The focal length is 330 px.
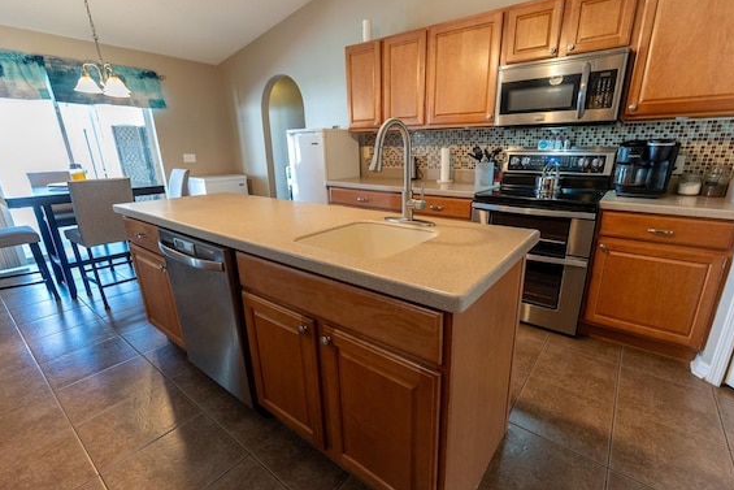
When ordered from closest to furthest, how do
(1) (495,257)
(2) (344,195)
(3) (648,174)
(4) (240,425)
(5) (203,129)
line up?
(1) (495,257) < (4) (240,425) < (3) (648,174) < (2) (344,195) < (5) (203,129)

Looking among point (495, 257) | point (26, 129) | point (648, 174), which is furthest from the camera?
point (26, 129)

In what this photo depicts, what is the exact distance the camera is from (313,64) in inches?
149

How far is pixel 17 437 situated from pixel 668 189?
145 inches

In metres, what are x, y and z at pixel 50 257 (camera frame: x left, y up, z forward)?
(2.76, -0.12, 3.02)

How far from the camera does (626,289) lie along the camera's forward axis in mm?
1787

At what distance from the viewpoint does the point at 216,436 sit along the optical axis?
146 cm

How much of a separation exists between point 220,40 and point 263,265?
172 inches

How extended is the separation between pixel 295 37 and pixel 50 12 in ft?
7.36

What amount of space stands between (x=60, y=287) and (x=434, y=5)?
421 cm

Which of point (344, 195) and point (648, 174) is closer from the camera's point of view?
point (648, 174)

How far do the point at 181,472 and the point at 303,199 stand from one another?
253 centimetres

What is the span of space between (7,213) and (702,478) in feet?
18.6

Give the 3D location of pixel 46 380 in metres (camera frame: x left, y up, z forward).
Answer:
(1.76, -0.75, 1.89)

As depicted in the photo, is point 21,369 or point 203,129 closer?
point 21,369

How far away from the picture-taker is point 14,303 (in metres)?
2.90

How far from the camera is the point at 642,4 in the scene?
1692 mm

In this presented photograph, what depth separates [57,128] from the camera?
387 cm

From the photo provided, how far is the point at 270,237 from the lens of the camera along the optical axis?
1.19m

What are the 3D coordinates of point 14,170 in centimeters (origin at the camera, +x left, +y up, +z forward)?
(373, 79, 371)

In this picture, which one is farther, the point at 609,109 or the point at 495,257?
the point at 609,109

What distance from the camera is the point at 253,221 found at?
57.1 inches

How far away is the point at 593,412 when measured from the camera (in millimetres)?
1448
